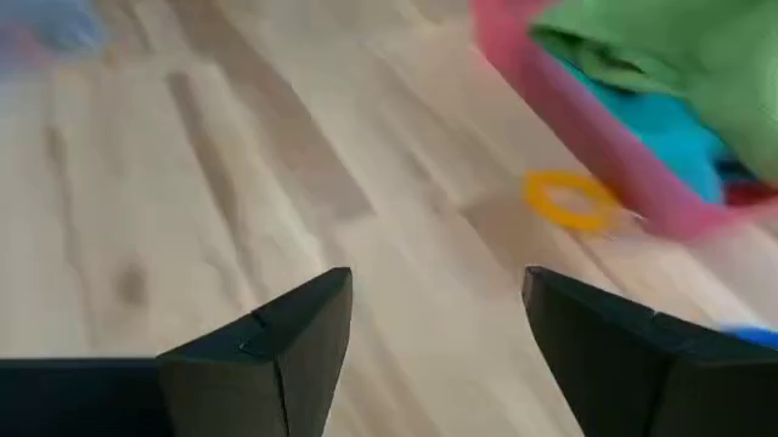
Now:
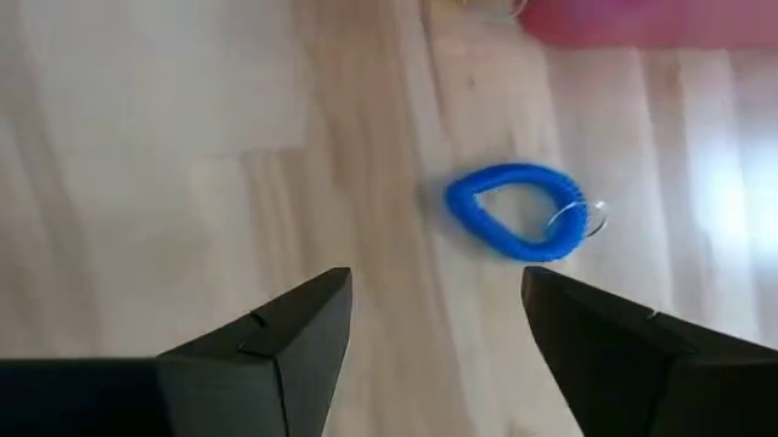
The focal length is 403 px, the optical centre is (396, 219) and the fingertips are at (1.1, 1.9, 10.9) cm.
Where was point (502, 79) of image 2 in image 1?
[665, 276]
